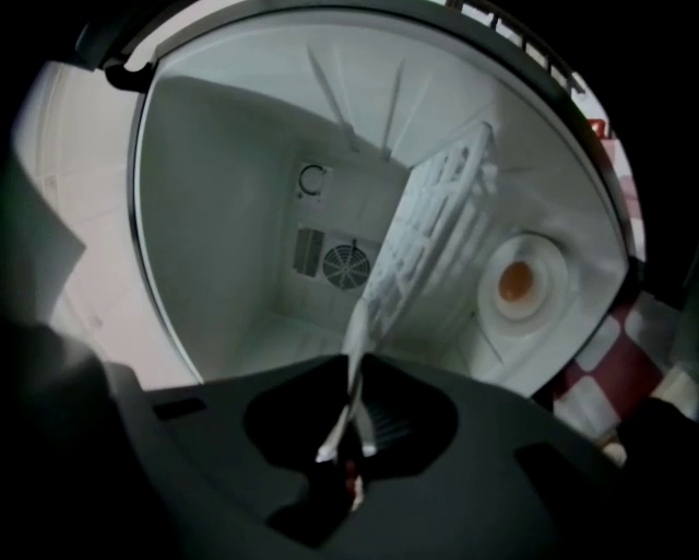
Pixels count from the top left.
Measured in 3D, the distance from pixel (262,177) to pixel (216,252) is 4.1 in.
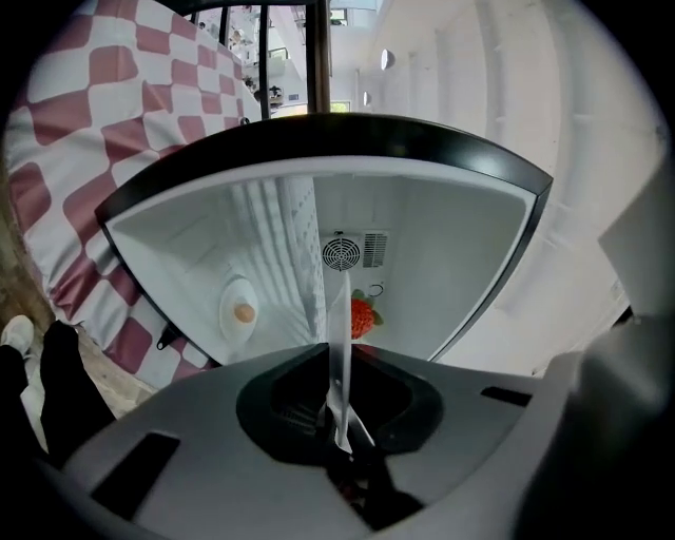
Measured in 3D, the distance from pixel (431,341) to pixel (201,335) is 15.6 in.
